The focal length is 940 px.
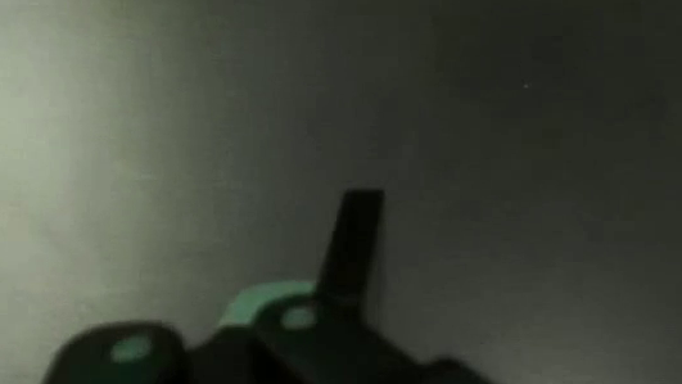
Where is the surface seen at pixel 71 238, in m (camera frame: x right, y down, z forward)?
(-0.131, 0.021, 0.490)

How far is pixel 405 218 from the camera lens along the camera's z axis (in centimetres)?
45.1

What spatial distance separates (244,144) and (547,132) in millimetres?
142

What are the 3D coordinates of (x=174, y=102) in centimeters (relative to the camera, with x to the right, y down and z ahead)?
(-7.7, -4.3, 45.4)

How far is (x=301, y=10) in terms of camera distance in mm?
426

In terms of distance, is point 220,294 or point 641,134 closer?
point 641,134

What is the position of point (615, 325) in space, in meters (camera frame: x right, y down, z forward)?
(0.132, 0.064, 0.448)

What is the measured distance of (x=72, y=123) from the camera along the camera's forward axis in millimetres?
469

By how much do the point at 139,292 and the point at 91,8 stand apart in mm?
142

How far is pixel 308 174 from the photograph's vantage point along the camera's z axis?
45.3 cm

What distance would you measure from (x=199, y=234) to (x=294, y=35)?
0.367 feet

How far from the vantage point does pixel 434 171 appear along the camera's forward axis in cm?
43.9

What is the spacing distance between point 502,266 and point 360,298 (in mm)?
330

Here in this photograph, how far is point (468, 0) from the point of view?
1.338ft

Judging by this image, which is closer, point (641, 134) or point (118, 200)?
point (641, 134)

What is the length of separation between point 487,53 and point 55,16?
7.91 inches

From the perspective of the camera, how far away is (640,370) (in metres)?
0.454

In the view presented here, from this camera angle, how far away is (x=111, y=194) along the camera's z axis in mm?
477

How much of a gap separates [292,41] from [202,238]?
110mm

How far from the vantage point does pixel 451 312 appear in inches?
18.22
